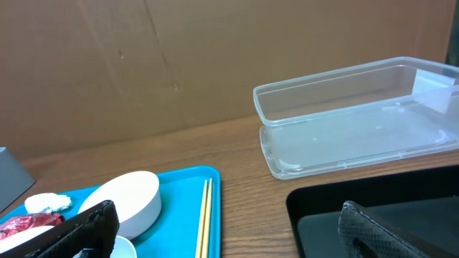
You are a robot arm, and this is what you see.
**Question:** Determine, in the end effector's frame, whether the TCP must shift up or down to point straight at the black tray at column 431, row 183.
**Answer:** Down

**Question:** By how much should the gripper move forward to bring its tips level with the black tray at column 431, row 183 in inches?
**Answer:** Approx. 6.2 in

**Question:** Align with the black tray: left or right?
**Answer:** Right

